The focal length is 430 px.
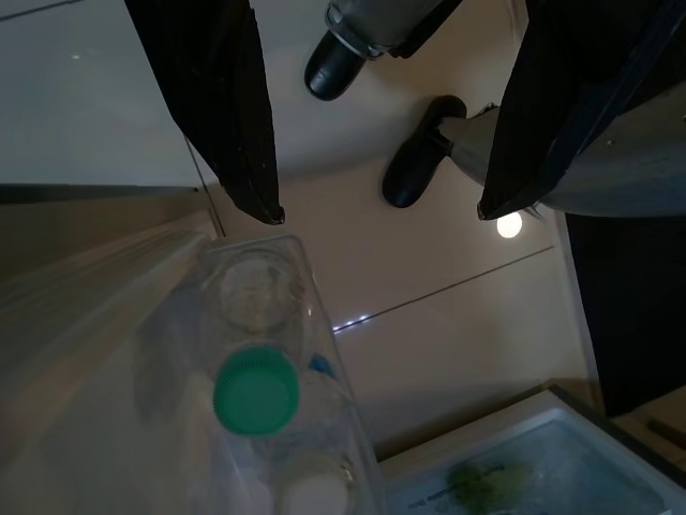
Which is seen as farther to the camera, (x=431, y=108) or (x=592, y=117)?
(x=431, y=108)

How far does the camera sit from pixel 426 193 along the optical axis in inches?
25.93

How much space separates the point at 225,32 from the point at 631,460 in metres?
0.678

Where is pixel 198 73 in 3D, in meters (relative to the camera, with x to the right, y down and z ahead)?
(-0.023, -0.031, 0.067)

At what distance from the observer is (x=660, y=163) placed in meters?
0.193

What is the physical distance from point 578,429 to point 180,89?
75.6cm

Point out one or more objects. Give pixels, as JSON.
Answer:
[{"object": "green-capped bottle", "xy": [255, 387]}]

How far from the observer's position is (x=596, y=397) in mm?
752

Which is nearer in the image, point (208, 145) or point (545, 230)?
point (208, 145)

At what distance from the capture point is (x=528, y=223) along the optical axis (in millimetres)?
701

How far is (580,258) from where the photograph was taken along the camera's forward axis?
708mm

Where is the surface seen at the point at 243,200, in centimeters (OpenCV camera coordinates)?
(-2.3, -1.5, 9.5)

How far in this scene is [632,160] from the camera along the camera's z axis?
0.672 feet

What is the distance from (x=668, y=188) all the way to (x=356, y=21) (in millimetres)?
265

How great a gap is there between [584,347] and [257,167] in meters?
0.792

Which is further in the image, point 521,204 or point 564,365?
point 564,365

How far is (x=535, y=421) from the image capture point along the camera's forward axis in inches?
27.10

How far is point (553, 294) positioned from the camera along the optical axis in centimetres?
72.5
